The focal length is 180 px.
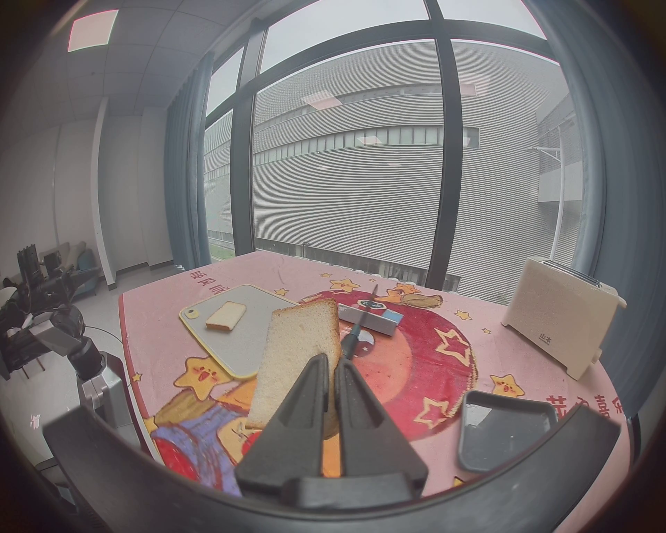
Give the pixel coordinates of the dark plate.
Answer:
[506, 429]

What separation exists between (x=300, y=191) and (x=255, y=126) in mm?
794

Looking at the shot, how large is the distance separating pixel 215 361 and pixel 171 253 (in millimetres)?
3799

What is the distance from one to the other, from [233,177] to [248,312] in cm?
136.2

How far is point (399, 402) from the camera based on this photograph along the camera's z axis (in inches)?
7.14

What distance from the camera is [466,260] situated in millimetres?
723

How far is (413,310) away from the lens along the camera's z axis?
37.9 centimetres

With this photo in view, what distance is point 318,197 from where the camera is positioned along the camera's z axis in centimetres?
109.8

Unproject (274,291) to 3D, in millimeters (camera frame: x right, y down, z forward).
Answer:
(-148, 63, 446)

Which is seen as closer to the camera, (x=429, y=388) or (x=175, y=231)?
(x=429, y=388)

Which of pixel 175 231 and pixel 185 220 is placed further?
pixel 175 231

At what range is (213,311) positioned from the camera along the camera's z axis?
33.4 cm

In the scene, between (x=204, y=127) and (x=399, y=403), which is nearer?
(x=399, y=403)

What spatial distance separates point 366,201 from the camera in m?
0.95

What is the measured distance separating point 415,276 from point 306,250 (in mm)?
736

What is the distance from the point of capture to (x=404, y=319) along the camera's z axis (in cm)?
34.9

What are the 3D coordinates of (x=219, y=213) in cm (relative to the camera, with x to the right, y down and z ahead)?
(-127.2, -60.2, 179.8)

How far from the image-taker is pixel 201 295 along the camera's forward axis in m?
0.40
